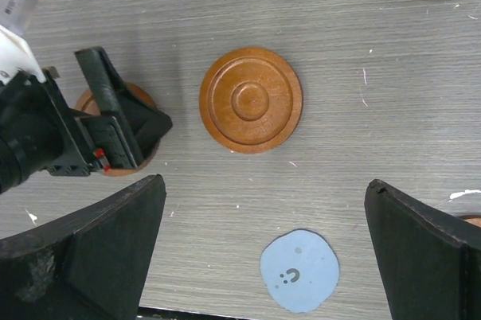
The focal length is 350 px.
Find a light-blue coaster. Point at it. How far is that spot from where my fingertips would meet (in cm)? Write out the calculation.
Where the fingertips would meet: at (262, 187), depth ≈ 14.9 cm
Light-blue coaster: at (298, 260), depth ≈ 36.5 cm
Ahead = object depth - fingertip depth = 36.5 - 14.9 = 21.6 cm
Right of the fingertips ≈ 3.3 cm
Down from the fingertips ≈ 10.4 cm
Total distance = √(ahead² + right² + down²) = √(21.6² + 3.3² + 10.4²) = 24.2 cm
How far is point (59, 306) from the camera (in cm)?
7.7
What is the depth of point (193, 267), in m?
0.39
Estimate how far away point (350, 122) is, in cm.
34.7
